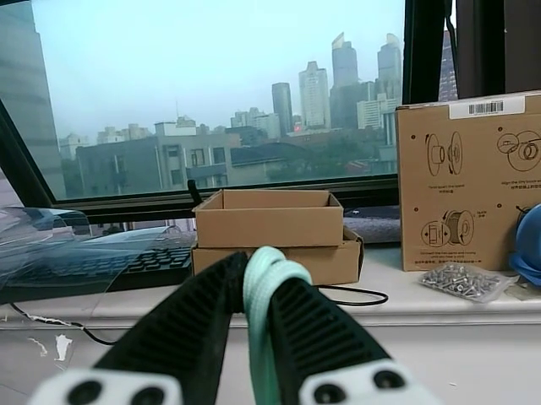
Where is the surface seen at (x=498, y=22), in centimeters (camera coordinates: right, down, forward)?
(30.1, -22.9, 50.0)

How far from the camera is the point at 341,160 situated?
2.312 ft

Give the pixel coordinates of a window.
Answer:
(210, 77)

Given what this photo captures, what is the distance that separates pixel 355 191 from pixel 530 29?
1.023 feet

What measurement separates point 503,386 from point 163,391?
0.46 metres

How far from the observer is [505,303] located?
1.382ft

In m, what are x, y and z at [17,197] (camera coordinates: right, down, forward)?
(-0.478, 0.002, 0.733)

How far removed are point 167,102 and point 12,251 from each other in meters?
0.35

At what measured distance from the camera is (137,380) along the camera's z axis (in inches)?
2.93

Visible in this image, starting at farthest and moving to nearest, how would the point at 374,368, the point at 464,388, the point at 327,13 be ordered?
the point at 327,13 → the point at 464,388 → the point at 374,368

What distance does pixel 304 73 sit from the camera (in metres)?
0.65

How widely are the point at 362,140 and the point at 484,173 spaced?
251 mm

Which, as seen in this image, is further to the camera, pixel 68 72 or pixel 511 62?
pixel 68 72

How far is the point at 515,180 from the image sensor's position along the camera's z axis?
457 millimetres

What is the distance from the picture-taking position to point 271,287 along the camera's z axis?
117 mm

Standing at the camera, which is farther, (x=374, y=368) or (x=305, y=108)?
(x=305, y=108)

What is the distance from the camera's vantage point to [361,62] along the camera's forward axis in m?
0.64

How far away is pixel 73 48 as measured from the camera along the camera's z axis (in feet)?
2.24
